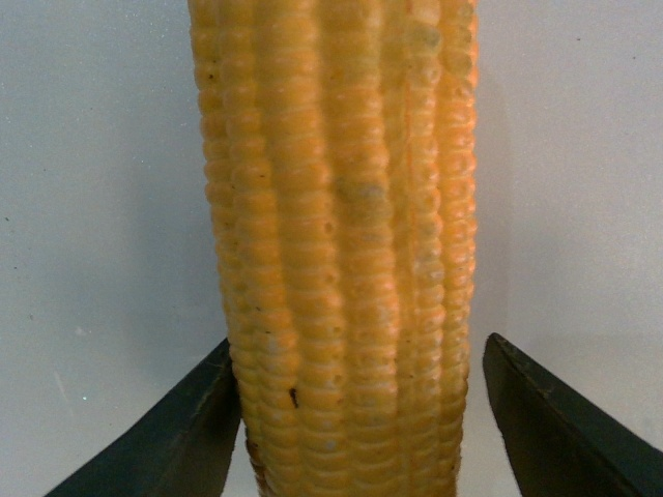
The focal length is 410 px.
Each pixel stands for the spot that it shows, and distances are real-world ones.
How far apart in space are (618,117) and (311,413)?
0.338 ft

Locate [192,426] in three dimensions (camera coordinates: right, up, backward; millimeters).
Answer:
(-23, -29, -68)

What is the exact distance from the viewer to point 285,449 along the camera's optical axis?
0.236 ft

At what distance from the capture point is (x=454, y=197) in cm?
6.8

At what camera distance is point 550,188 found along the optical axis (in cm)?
10.6

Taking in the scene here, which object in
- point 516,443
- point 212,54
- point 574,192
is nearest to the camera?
point 212,54

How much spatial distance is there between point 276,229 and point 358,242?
0.042 ft

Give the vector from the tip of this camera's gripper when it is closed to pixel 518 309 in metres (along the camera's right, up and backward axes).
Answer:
(0.043, 0.007, -0.012)

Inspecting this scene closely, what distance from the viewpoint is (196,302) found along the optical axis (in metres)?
0.117

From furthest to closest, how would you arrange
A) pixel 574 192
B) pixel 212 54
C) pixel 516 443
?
pixel 574 192 > pixel 516 443 > pixel 212 54

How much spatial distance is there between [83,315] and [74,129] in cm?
5.2

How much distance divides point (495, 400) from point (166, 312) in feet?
0.295

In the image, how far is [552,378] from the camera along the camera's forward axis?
8.1 centimetres

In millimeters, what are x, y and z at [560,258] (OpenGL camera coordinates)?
(61, -1, -109)

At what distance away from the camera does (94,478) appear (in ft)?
0.190

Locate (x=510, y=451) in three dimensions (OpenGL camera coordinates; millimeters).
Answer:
(39, -43, -89)

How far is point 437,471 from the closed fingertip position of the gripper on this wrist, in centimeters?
3.3

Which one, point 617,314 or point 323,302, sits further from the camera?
point 617,314

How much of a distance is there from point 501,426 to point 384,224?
0.060 meters

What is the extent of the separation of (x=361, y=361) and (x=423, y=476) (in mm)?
27

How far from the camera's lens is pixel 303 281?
6.4cm

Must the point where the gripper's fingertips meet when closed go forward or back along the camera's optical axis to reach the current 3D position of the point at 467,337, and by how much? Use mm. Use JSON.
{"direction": "back", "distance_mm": 25}

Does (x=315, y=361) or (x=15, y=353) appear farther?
(x=15, y=353)

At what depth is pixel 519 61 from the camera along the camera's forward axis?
0.332 ft

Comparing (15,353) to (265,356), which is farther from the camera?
(15,353)

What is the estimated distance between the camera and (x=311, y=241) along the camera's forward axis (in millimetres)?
63

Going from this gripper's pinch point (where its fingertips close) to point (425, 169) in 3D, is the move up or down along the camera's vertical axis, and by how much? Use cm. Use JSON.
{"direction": "up", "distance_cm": 3.5}
